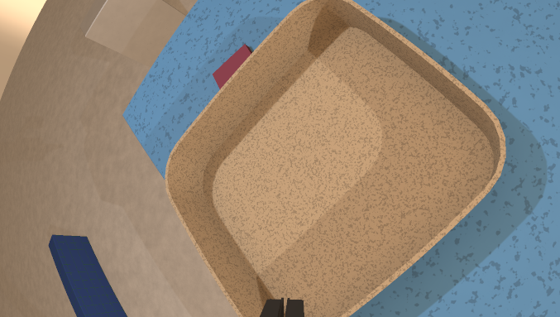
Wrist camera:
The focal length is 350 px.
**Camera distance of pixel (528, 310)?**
around 241 millimetres

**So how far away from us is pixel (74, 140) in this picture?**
around 2066 millimetres

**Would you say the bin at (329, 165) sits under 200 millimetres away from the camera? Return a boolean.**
false

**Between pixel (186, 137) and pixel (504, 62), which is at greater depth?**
pixel (186, 137)

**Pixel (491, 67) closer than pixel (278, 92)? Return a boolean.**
true

